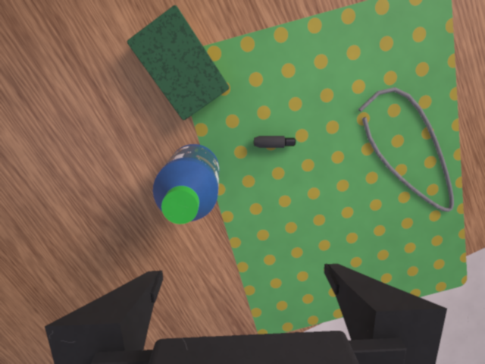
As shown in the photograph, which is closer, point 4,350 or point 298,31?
point 298,31

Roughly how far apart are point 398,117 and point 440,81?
0.205 ft

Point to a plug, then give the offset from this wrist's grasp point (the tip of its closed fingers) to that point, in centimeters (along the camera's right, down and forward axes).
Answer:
[274, 141], offset (3.7, -10.0, 19.1)

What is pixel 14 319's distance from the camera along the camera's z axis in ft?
1.419

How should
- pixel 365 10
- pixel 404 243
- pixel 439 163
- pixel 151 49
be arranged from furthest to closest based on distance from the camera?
1. pixel 404 243
2. pixel 439 163
3. pixel 365 10
4. pixel 151 49

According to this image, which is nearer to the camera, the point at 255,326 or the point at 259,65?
the point at 259,65

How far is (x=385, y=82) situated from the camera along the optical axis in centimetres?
37.2

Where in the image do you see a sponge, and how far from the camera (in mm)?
(178, 63), 329 mm

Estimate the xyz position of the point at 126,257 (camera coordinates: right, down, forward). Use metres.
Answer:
(-0.157, 0.101, 0.416)

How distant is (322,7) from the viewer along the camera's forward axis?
34.6 centimetres

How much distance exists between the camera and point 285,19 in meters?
0.347

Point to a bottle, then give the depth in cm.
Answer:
(187, 184), 27.0 cm

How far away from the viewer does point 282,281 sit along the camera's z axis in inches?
17.36

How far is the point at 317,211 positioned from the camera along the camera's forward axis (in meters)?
0.414

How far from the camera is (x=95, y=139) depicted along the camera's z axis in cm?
37.1

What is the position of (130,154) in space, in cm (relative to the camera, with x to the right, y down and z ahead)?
(-13.7, -3.4, 37.9)

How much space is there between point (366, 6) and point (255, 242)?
1.030 ft

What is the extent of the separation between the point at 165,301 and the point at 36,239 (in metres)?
0.189

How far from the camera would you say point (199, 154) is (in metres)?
0.326

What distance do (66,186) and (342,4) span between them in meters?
0.390
